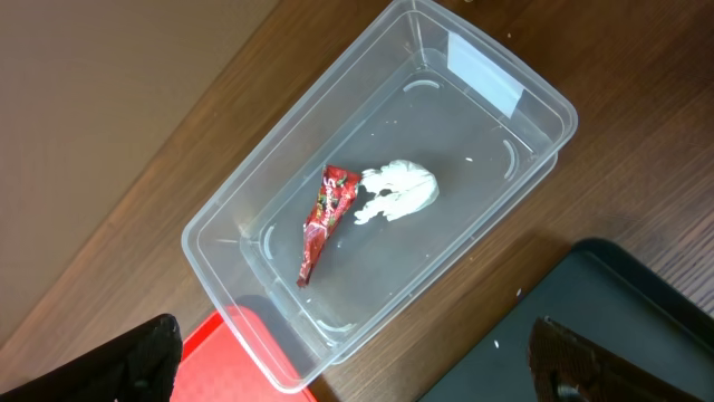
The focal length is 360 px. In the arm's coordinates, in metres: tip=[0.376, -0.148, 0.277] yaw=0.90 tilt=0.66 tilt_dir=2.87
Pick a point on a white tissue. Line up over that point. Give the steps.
White tissue: at (403, 178)
Where the gripper would land: (437, 282)
Error right in the image ~ -0.028 m
Error up in the image ~ 0.101 m
Image right, in the arm's axes = (cos(yaw), sin(yaw)) = (cos(0.90), sin(0.90)) = (0.622, 0.783)
Image up, in the arm's axes = (-sin(yaw), cos(yaw)) = (-0.783, 0.622)
Move = error right * image right + error up * image up = -0.028 * (0.622, 0.783) + 0.101 * (-0.783, 0.622) = (-0.096, 0.041) m
Target = tip + move = (0.376, -0.148) + (-0.096, 0.041) = (0.280, -0.107) m
Length of the move = sqrt((-0.096)**2 + 0.041**2) = 0.104 m
Lined up before moving (within 0.02 m)? 0.104 >= 0.02, so no
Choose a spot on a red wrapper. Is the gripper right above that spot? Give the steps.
Red wrapper: at (340, 180)
Where the gripper would land: (437, 282)
Error right in the image ~ -0.095 m
Error up in the image ~ 0.104 m
Image right, in the arm's axes = (cos(yaw), sin(yaw)) = (cos(0.90), sin(0.90)) = (0.622, 0.783)
Image up, in the arm's axes = (-sin(yaw), cos(yaw)) = (-0.783, 0.622)
Move = error right * image right + error up * image up = -0.095 * (0.622, 0.783) + 0.104 * (-0.783, 0.622) = (-0.141, -0.010) m
Target = tip + move = (0.376, -0.148) + (-0.141, -0.010) = (0.235, -0.158) m
Length of the move = sqrt((-0.141)**2 + (-0.010)**2) = 0.141 m
Lined up (within 0.02 m)? 0.141 >= 0.02, so no
